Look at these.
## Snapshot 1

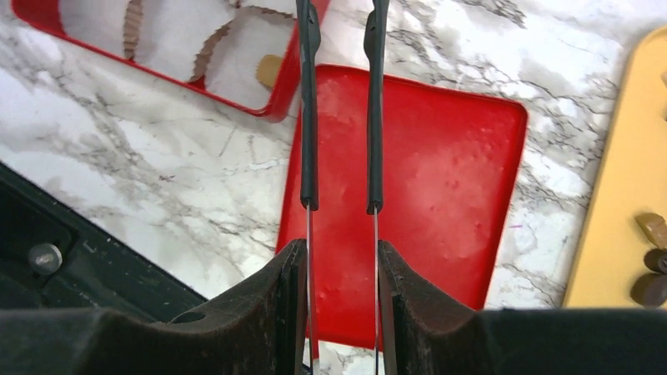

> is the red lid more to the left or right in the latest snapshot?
right
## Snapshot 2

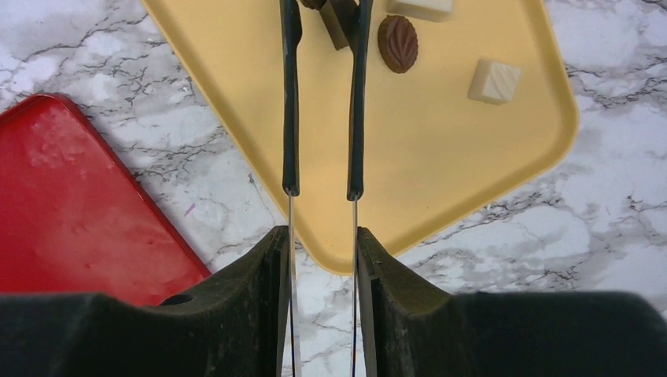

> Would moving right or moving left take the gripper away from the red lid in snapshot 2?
right
